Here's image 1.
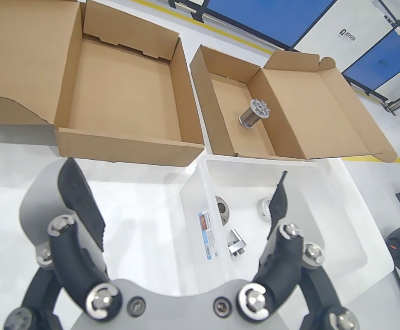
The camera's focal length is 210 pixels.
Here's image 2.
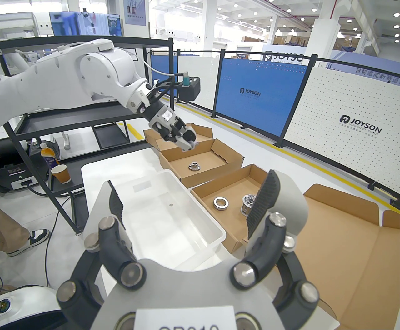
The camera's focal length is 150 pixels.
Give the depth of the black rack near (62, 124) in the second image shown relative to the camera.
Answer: Around 661 mm
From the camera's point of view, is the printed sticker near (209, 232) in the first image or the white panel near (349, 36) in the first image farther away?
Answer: The white panel
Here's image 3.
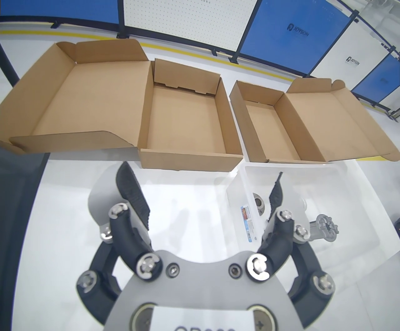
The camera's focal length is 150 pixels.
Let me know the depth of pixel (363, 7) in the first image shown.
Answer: Around 2345 mm
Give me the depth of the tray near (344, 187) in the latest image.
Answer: Around 356 mm
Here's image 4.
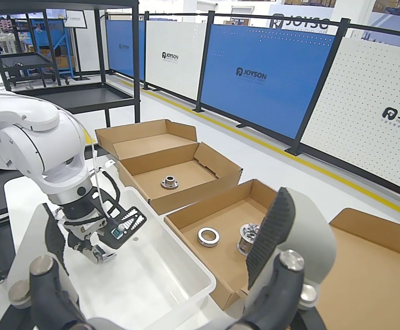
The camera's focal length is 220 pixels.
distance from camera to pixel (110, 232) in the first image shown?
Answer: Around 269 mm
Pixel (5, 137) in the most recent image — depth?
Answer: Around 251 mm
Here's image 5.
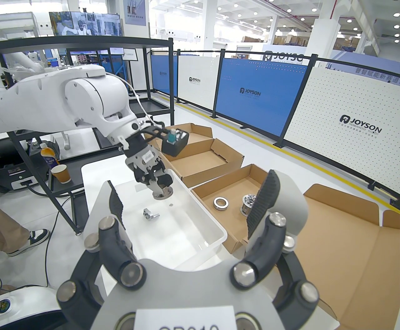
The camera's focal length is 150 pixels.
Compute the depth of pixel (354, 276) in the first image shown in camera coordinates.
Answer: Around 484 mm
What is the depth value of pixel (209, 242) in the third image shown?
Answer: Around 285 mm
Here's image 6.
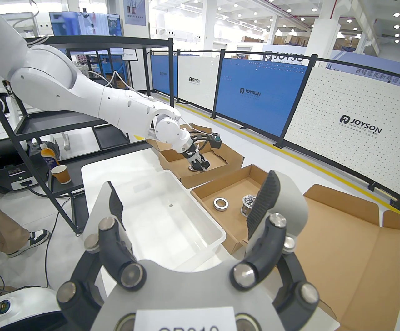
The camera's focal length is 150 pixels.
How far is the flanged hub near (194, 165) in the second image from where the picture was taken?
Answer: Around 652 mm
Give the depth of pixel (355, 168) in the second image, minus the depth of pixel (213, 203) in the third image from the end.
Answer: 878 mm
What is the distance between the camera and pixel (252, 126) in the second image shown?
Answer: Around 2185 mm
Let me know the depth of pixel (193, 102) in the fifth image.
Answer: Around 2999 mm
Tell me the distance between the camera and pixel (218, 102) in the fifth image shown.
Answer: Around 2524 mm
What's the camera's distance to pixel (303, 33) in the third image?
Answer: Around 1754 mm
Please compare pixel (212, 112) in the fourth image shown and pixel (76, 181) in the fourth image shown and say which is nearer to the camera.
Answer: Pixel (76, 181) in the fourth image shown
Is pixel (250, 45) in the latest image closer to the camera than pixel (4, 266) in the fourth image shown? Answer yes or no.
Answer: No
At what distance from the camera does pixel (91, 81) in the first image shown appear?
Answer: Around 364 mm
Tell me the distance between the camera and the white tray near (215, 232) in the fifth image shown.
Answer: Around 372 mm
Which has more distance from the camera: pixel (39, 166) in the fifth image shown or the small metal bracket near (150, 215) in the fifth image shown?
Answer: Pixel (39, 166) in the fifth image shown
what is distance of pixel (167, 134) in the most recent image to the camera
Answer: Around 452 mm
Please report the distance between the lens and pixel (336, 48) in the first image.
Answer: Around 2813 mm
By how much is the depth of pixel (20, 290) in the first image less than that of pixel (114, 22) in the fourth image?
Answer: 3009 mm
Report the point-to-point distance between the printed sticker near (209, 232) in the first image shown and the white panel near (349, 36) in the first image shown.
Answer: Around 3505 mm
